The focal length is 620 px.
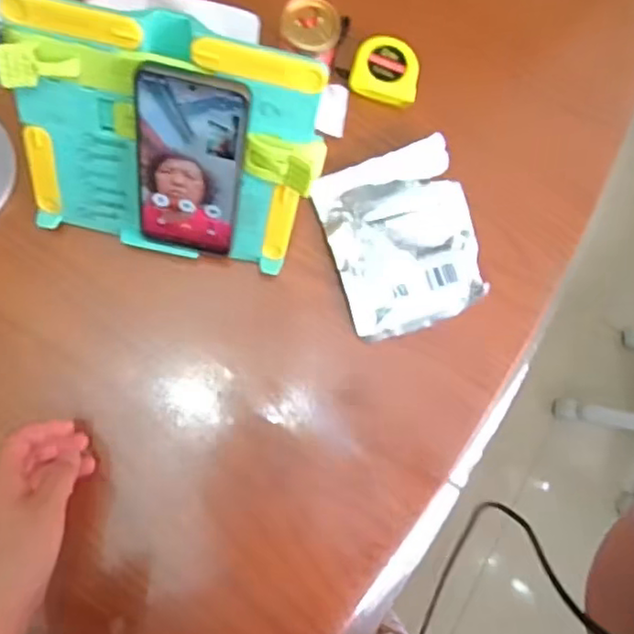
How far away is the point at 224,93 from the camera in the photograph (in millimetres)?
396

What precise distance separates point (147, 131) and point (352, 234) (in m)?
0.195

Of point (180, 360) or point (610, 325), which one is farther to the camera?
point (610, 325)

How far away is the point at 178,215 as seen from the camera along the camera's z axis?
48.7 cm

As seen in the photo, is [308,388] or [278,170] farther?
[308,388]

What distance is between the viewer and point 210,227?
0.493 m

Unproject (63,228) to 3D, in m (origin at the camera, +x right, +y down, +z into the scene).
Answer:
(-0.213, -0.075, 0.519)

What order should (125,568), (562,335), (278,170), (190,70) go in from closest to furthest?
1. (190,70)
2. (278,170)
3. (125,568)
4. (562,335)

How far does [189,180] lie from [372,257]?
0.172 metres

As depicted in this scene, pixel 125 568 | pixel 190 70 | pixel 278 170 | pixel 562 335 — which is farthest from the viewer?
pixel 562 335

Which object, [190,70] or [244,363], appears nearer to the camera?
[190,70]

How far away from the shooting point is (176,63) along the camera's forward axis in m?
0.388

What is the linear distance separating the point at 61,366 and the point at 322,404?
22.1 centimetres

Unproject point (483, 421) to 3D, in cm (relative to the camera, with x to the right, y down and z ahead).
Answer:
(14.5, 9.1, 54.9)

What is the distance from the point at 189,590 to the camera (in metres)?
0.509

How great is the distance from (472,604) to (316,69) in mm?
1036

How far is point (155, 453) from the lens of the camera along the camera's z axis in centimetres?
52.4

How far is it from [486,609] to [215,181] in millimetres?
972

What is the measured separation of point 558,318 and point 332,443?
110.9 centimetres

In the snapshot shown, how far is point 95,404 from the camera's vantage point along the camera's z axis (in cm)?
51.7

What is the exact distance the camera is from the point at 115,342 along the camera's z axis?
52.4cm

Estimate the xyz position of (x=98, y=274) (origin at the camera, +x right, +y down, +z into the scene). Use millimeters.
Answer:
(-184, -36, 522)

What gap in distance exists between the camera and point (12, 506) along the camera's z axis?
39.1 centimetres
